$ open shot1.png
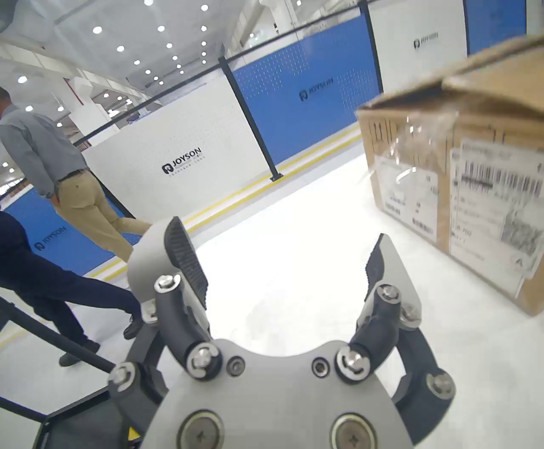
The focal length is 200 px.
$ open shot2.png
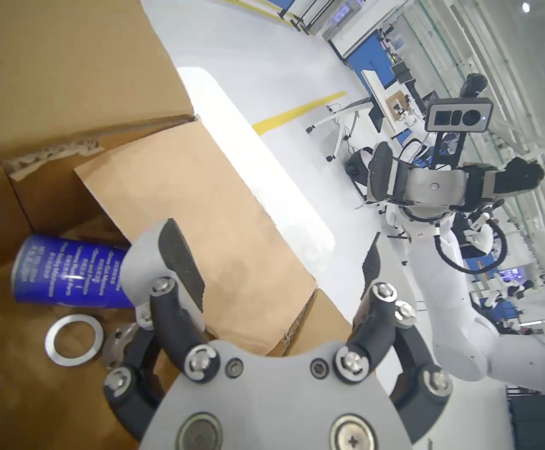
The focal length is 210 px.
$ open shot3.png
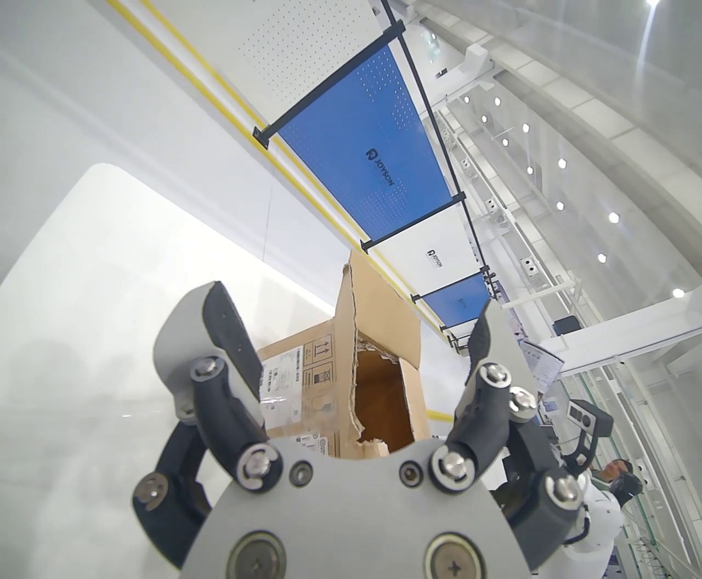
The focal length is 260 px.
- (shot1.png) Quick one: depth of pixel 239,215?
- 6.5 feet.
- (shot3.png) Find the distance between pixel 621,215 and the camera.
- 20.0 feet.
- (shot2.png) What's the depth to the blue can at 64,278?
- 0.5 feet.
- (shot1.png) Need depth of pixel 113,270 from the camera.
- 6.6 feet.
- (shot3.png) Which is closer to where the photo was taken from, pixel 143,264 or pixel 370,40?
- Pixel 143,264.
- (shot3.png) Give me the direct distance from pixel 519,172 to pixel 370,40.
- 29.3 feet.
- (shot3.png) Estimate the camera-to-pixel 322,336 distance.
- 1.2 feet.
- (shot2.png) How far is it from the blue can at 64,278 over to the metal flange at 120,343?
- 0.3 feet.
